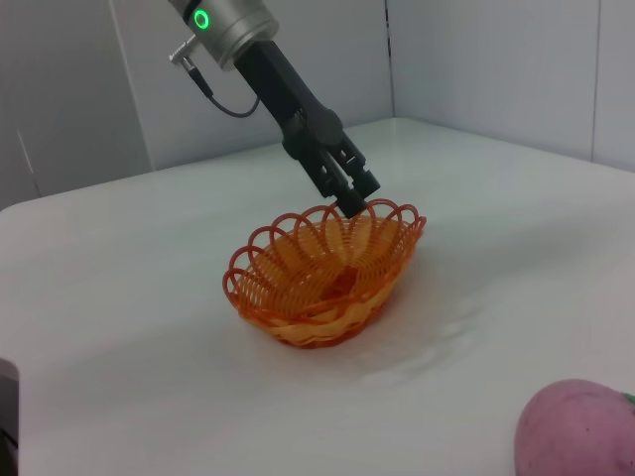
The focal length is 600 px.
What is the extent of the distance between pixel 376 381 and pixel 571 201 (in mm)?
306

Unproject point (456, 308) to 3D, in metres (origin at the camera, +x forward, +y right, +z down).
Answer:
(0.398, 0.088, 0.046)

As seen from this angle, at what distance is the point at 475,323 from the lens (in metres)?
0.378

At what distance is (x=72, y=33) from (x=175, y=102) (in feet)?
1.184

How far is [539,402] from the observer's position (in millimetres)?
240

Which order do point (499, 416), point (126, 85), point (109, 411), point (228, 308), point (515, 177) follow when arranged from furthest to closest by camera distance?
point (126, 85) → point (515, 177) → point (228, 308) → point (109, 411) → point (499, 416)

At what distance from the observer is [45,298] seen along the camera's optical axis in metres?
0.498

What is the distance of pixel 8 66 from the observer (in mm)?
1077

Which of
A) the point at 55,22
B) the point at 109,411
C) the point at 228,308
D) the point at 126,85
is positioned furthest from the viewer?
the point at 55,22

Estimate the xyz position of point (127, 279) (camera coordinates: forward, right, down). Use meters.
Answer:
(0.514, -0.167, 0.034)

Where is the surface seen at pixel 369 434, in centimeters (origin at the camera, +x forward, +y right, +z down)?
(29.8, 2.2, 9.7)

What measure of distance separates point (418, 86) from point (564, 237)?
1.616 feet

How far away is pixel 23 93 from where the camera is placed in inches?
43.39

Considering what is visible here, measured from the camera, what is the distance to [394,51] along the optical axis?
94.4 centimetres

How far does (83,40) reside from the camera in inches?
42.59

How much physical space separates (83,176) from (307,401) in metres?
0.994

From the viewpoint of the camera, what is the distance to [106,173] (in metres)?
1.183

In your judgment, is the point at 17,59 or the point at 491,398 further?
the point at 17,59

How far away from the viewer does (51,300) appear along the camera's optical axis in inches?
19.39

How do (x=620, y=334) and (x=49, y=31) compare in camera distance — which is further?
(x=49, y=31)

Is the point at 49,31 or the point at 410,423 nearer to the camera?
the point at 410,423

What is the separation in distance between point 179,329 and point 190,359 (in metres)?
0.043

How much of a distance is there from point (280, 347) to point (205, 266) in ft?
0.528
